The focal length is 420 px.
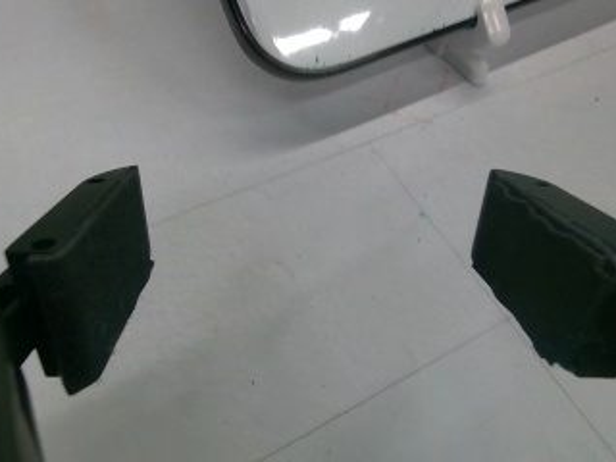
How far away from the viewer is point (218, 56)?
21.4 cm

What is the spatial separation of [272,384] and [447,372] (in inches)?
2.24

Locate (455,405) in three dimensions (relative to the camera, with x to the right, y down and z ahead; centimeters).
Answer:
(4.6, 5.5, 13.3)

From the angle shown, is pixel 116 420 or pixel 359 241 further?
pixel 359 241

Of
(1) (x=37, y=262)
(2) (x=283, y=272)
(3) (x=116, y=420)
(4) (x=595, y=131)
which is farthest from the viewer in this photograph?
(4) (x=595, y=131)

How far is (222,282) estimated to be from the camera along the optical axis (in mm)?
148

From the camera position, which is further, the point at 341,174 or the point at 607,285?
the point at 341,174

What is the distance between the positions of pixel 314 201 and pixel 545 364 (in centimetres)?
9.9

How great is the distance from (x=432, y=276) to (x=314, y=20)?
108mm

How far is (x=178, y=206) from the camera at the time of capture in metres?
0.16

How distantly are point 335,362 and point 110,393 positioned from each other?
0.07 m

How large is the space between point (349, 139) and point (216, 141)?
5.9 centimetres

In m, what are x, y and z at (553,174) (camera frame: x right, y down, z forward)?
(0.106, -0.025, 0.185)

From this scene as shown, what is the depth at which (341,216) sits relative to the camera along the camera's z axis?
0.17 m

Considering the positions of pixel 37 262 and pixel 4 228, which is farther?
pixel 4 228

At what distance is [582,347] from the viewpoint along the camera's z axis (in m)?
0.07

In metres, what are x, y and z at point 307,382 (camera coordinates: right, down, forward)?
(0.000, 0.048, 0.133)

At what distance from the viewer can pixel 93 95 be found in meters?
0.19

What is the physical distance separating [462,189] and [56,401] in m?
0.17

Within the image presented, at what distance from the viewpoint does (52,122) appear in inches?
7.21

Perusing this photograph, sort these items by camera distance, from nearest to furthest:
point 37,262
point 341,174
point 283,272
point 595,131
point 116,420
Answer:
1. point 37,262
2. point 116,420
3. point 283,272
4. point 341,174
5. point 595,131

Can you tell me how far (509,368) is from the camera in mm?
140

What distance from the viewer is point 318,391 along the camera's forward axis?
13.1cm
